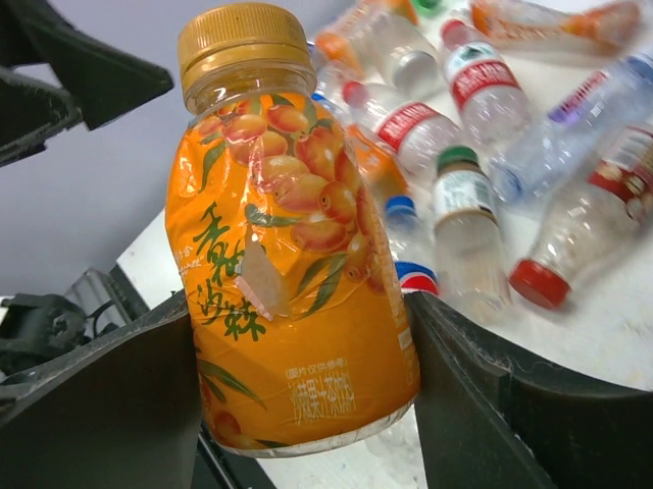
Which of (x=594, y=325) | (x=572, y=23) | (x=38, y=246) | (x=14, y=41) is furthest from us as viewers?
(x=38, y=246)

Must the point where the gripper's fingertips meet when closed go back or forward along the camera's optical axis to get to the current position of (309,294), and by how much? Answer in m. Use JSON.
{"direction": "back", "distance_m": 0.048}

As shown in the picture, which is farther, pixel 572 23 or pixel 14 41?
pixel 572 23

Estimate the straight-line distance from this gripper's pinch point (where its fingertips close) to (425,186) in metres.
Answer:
0.348

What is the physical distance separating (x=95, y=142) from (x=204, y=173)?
2.266 feet

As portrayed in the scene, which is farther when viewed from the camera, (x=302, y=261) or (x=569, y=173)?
(x=569, y=173)

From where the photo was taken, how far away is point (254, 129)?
10.8cm

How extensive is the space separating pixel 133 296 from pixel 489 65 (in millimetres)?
553

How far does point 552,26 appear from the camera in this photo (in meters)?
0.453

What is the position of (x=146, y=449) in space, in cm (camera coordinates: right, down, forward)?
(-3.6, 4.1, 8.7)

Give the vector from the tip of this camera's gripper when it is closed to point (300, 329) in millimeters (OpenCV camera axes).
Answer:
(0, 1, -49)

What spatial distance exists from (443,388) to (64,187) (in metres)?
0.748

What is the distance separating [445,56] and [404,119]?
0.131 meters

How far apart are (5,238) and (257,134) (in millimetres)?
734

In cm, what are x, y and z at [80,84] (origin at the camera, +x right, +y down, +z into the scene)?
(-16.0, -10.5, 28.3)

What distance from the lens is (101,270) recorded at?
77.1cm

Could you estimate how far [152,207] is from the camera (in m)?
0.788

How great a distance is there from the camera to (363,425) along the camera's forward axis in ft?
0.330

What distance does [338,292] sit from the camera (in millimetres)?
103

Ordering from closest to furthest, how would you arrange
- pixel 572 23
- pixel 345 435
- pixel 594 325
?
pixel 345 435, pixel 594 325, pixel 572 23

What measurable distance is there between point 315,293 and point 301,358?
1.5 cm

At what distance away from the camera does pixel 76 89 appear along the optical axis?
0.933 feet

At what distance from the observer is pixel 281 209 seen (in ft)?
0.337

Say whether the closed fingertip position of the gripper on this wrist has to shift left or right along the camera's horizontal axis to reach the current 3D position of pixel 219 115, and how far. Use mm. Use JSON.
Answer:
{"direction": "left", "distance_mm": 22}

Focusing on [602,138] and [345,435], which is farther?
[602,138]

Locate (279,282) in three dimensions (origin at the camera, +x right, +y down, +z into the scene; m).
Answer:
(-0.011, 0.009, 0.101)

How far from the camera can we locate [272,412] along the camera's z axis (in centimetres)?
9.9
